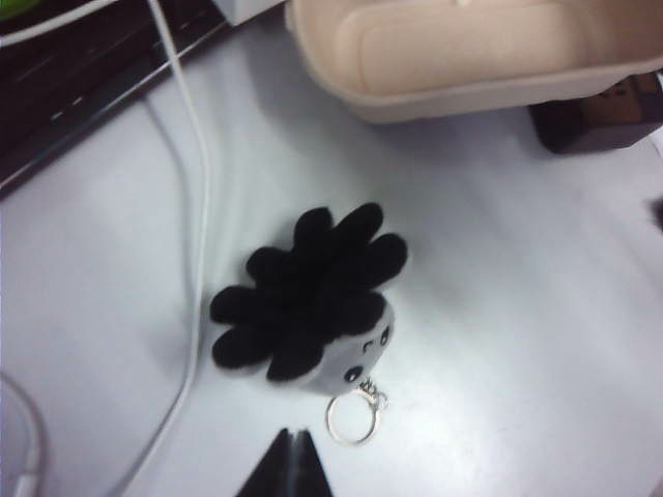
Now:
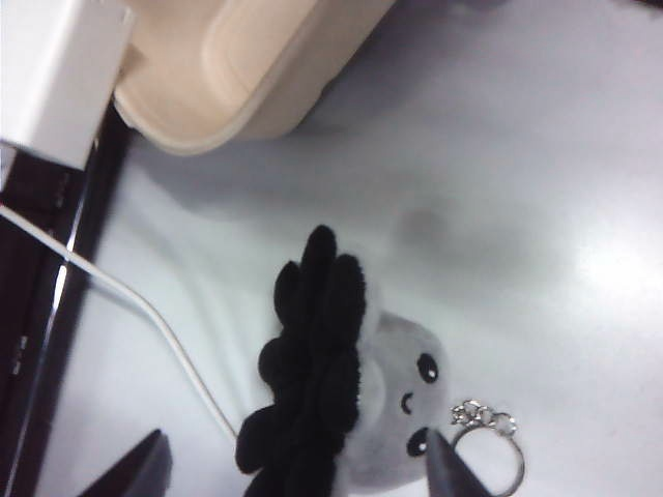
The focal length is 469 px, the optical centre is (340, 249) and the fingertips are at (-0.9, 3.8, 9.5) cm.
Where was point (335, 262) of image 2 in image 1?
[384, 235]
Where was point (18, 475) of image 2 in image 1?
out of view
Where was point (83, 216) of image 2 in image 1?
[190, 50]
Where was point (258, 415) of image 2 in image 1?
[243, 290]
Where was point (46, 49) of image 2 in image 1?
out of view
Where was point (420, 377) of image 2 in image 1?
[380, 337]
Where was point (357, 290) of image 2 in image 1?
[400, 260]
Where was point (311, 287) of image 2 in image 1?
[340, 237]
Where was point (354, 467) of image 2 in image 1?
[326, 362]
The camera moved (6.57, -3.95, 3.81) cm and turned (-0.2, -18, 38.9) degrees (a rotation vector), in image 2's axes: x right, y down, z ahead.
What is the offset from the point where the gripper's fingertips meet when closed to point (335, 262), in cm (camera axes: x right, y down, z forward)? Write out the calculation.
Same point in image 1: (384, 235)
Lens distortion: small
Corrected for the turn = (384, 235) rotated by (0.2, 18, -38.9) degrees = (509, 155)
Disparity in x = 509 - 335 = 174 px
Pixels from centre = 509 - 340 = 169 px
Depth = (focal length · move right - pixels from centre · move ahead) / disparity = (469 · 6.57 - 169 · 3.81) / 174 = (3081.33 - 643.89) / 174 = 2437.44 / 174 = 14.0 cm
Right of the camera = (x - centre x) · depth / focal length = (335 - 340) · 14.0 / 469 = -0.1 cm
Down from the camera = (y - centre y) · depth / focal length = (262 - 249) · 14.0 / 469 = 0.4 cm
Offset = (right, down, depth) - fingertips = (-0.1, 0.4, 14.0) - (-0.9, 3.8, 9.5) = (0.8, -3.4, 4.5) cm
Would closing now pinch that exact spot? no
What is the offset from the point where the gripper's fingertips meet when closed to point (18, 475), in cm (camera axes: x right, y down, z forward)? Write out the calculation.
Same point in image 1: out of view, so can't triangulate
Depth by eye ≈ 18.9 cm
Right of the camera = (x - centre x) · depth / focal length = (18 - 340) · 18.9 / 469 = -13.0 cm
Down from the camera = (y - centre y) · depth / focal length = (475 - 249) · 18.9 / 469 = 9.1 cm
Offset = (right, down, depth) - fingertips = (-13.0, 9.1, 18.9) - (-0.9, 3.8, 9.5) = (-12.1, 5.3, 9.4) cm
Would closing now pinch that exact spot? no
